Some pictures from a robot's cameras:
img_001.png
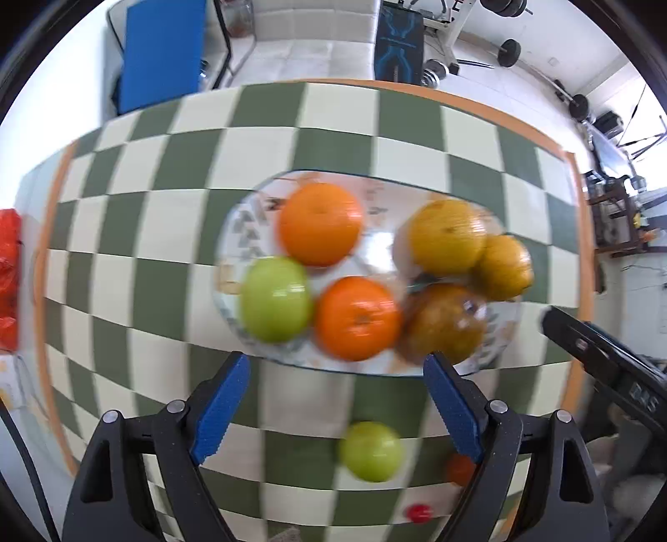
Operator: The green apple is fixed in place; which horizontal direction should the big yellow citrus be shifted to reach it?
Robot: left
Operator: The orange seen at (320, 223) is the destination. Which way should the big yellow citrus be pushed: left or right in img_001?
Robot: left
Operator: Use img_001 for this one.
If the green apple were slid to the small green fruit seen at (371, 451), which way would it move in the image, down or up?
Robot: down
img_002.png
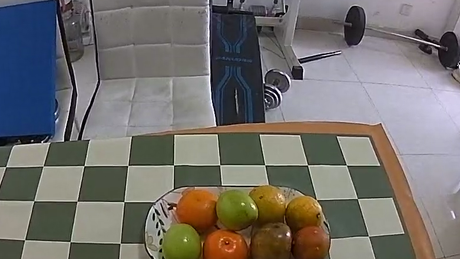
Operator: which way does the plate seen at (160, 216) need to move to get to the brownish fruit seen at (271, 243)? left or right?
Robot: right
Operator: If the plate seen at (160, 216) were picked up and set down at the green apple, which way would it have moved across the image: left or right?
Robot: right
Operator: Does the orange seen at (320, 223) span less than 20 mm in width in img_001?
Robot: no
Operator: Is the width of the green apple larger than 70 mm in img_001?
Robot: no
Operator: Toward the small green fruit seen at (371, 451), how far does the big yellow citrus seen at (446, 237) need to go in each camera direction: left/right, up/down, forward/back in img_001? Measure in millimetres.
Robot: left 47 / down 166 / forward 9
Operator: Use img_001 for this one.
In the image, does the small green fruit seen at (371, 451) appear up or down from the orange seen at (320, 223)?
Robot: down
